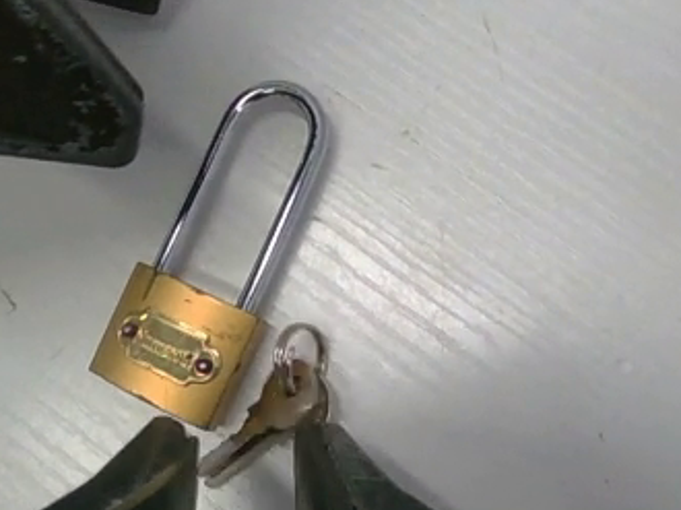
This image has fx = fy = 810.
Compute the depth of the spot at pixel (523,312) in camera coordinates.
Around 16.5 centimetres.

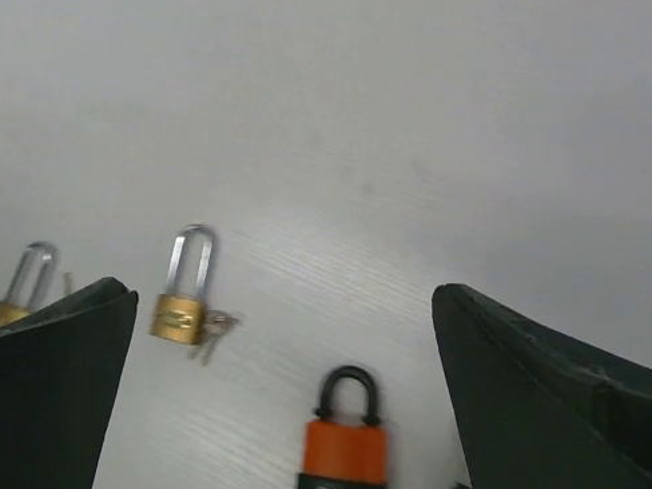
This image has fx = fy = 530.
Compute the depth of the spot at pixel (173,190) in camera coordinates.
Around 34.0 centimetres.

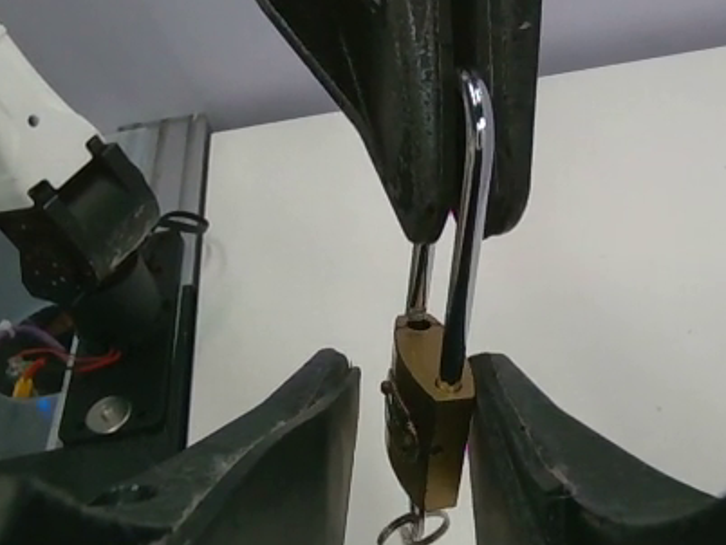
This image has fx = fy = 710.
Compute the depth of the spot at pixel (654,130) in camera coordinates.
Around 63.2 centimetres.

